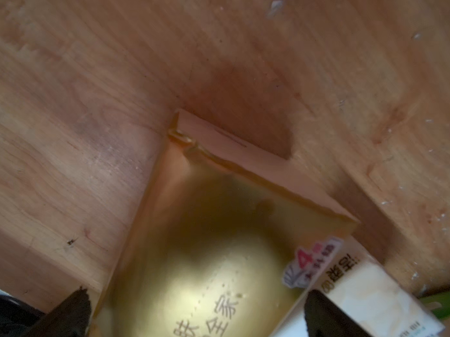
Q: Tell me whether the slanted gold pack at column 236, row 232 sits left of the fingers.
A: No
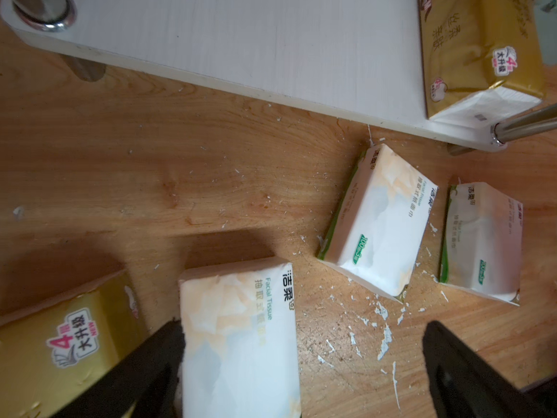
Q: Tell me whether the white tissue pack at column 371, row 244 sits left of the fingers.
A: No
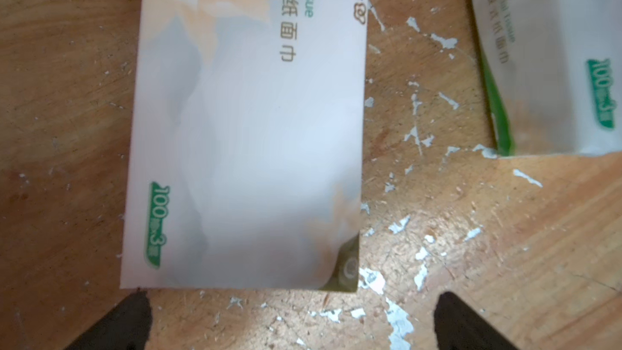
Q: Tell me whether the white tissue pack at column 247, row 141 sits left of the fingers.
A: Yes
